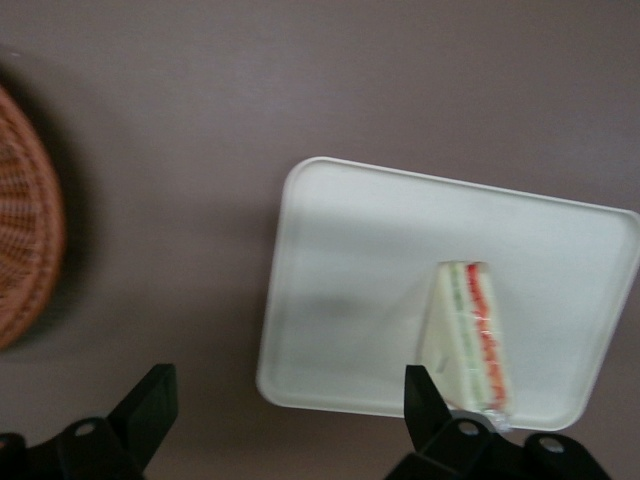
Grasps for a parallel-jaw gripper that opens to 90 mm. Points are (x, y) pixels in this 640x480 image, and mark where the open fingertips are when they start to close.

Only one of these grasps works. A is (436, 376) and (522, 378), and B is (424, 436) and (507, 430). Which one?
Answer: A

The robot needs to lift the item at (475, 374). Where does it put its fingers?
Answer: [[432, 381], [522, 385]]

